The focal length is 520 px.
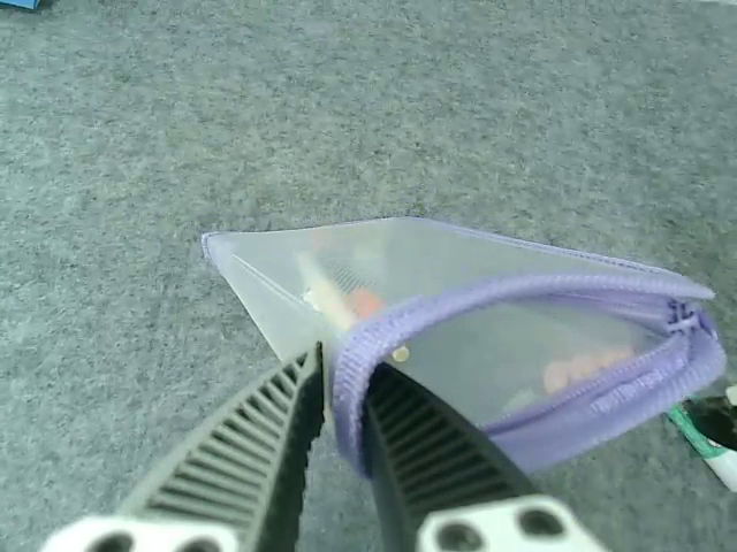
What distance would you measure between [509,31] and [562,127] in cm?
9.9

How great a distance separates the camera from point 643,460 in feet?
0.950

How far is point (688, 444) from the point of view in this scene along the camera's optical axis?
0.974 ft

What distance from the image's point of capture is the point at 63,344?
0.274m

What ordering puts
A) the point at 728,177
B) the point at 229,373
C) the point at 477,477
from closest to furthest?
the point at 477,477 < the point at 229,373 < the point at 728,177

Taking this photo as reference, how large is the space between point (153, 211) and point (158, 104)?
8.2 centimetres

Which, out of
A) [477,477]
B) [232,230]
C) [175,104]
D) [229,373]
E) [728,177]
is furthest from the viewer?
[728,177]

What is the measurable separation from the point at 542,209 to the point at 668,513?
0.192 m

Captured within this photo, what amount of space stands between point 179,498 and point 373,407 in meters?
0.043

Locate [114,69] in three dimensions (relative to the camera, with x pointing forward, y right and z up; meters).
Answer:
(0.351, -0.169, 0.139)

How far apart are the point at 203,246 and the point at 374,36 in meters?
0.216

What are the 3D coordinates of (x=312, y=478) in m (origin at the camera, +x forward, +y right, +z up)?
(0.264, -0.027, -0.103)

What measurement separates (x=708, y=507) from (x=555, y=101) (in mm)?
285

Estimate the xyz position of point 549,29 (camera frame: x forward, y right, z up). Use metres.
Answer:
(0.428, 0.151, 0.203)

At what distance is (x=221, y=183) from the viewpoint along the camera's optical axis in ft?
1.070

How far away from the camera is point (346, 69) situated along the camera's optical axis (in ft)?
1.248

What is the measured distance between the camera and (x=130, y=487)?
25.2 cm

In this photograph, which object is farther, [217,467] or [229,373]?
[229,373]

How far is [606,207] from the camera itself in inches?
14.17

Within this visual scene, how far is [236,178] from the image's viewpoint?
1.080 feet

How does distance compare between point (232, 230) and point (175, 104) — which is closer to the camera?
point (232, 230)

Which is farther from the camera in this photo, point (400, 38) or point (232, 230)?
point (400, 38)

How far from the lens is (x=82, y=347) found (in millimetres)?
274
